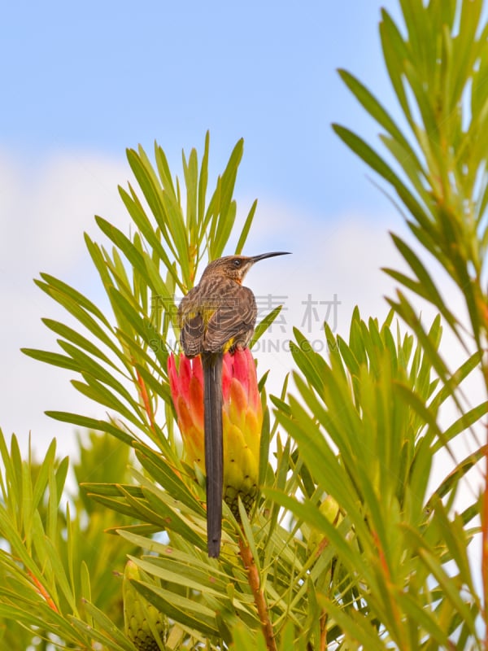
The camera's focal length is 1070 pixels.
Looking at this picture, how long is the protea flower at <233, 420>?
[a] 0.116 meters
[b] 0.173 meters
a
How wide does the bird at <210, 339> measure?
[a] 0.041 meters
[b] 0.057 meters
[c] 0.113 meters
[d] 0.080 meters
b
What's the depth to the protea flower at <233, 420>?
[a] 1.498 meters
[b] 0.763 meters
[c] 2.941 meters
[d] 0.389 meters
b
